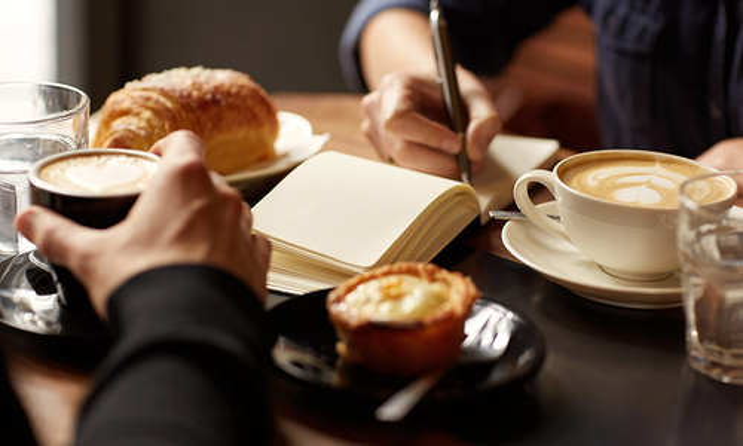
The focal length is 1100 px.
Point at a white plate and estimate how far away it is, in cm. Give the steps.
Location: (284, 144)
Edges: (91, 136), (320, 147)
Apparent size = √((320 − 91)² + (147 − 136)²) = 229 px
Physical size ≈ 18.9 cm
Distance from the camera = focal length × physical size ÷ apparent size = 1100 × 18.9 ÷ 229 = 90.8 cm
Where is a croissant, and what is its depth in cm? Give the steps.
Location: (196, 112)
Edges: (101, 107), (278, 124)
Apparent size = √((278 − 101)² + (124 − 107)²) = 178 px
Physical size ≈ 14.2 cm
Distance from the camera = focal length × physical size ÷ apparent size = 1100 × 14.2 ÷ 178 = 87.8 cm
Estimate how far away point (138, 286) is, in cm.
54.1
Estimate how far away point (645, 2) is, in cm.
117.0
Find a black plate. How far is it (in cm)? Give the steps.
Location: (346, 379)
Edges: (272, 350), (537, 367)
Apparent size = √((537 − 272)² + (367 − 350)²) = 266 px
Physical size ≈ 13.7 cm
Distance from the camera = focal length × physical size ÷ apparent size = 1100 × 13.7 ÷ 266 = 56.7 cm
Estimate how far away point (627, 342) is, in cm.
62.9
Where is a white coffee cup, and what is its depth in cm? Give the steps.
Location: (618, 208)
Edges: (514, 196), (728, 205)
Apparent size = √((728 − 514)² + (205 − 196)²) = 214 px
Physical size ≈ 13.3 cm
Distance from the camera = focal length × physical size ÷ apparent size = 1100 × 13.3 ÷ 214 = 68.4 cm
